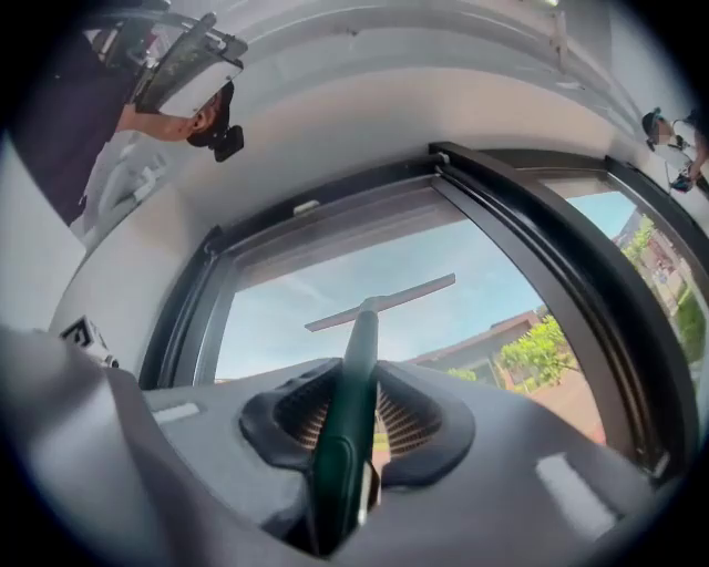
Estimate depth: pixel x=205, y=316. (Unit: centimeters)
=> It's about 38cm away.
Estimate the real-world distance between pixel x=225, y=253 and pixel x=356, y=152. (Unit: centimeters)
=> Estimated: 56cm.
Is pixel x=356, y=152 in excess of 21cm from the lens?
=> Yes.
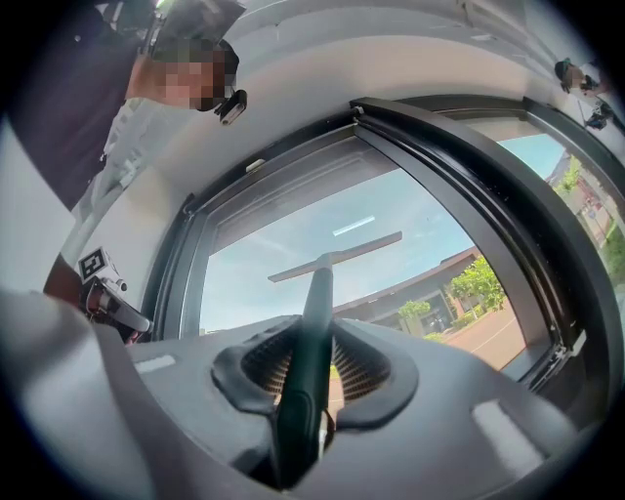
Estimate depth: pixel x=310, y=151. (Unit: centimeters)
=> It's about 44cm away.
Estimate the real-world distance between pixel x=414, y=138 and pixel x=183, y=276. (Unit: centimeters)
=> Estimated: 77cm.
Is pixel x=414, y=138 in excess of 10cm from the lens?
=> Yes.
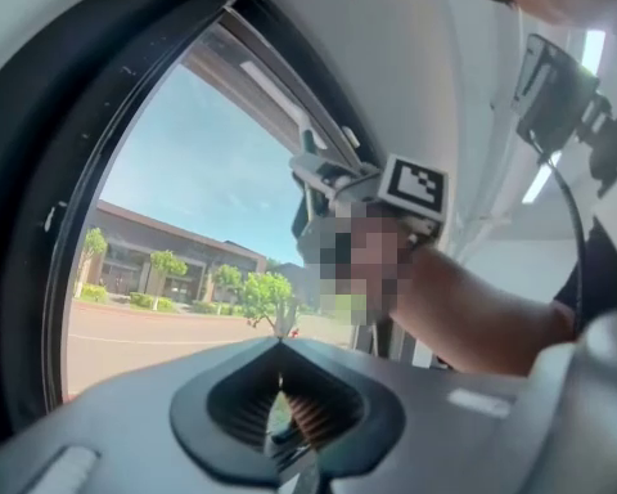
Estimate depth: pixel x=402, y=194. (Unit: centimeters)
=> It's about 16cm away.
Estimate the real-world distance between pixel x=402, y=194 and pixel x=346, y=247. (Unit: centimeters)
=> Estimated: 7cm.
Is pixel x=368, y=369 in excess of 3cm from the lens?
=> Yes.
